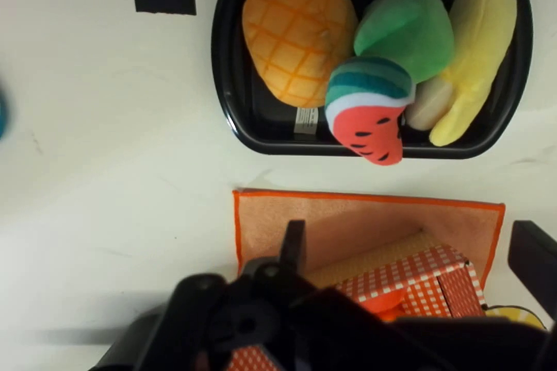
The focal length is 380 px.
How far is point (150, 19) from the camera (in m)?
0.318
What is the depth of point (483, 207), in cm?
38.7
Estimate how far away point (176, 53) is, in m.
0.328
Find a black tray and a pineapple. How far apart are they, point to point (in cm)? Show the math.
Black tray: pixel (260, 116), depth: about 34.6 cm
Pineapple: pixel (299, 31), depth: about 24.8 cm
Offset in the image plane: about 5.8 cm
Depth offset = 34.6 - 24.8 = 9.8 cm
Distance = sqrt(offset in the image plane^2 + depth offset^2) = sqrt(5.8^2 + 9.8^2) = 11.4 cm
